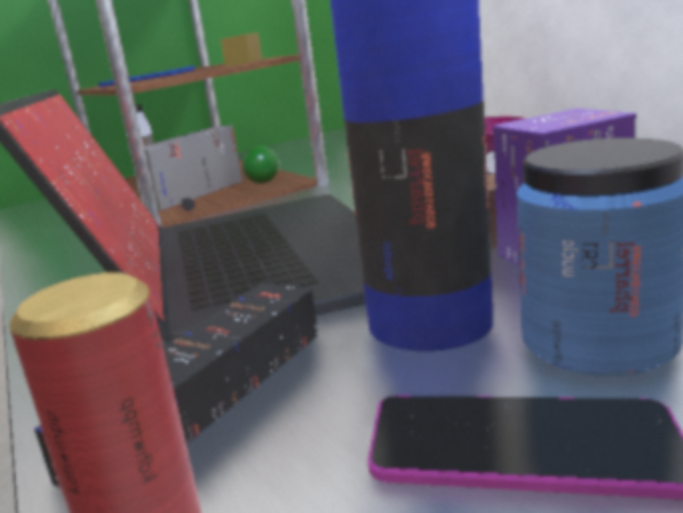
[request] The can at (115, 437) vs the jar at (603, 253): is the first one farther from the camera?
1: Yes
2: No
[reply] 2
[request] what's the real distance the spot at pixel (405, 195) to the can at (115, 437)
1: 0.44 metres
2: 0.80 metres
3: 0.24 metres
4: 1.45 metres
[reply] 3
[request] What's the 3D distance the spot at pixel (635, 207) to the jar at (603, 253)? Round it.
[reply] 0.03 metres
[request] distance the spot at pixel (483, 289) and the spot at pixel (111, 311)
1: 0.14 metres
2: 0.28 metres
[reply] 2
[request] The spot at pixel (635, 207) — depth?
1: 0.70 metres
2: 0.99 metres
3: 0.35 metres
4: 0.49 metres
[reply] 3
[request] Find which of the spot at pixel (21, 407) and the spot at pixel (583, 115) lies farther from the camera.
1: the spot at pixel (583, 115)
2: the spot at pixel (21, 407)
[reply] 1
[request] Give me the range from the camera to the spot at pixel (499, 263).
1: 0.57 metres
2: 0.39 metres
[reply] 1
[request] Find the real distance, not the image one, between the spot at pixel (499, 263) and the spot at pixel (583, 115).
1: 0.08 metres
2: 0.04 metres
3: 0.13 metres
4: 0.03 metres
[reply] 3
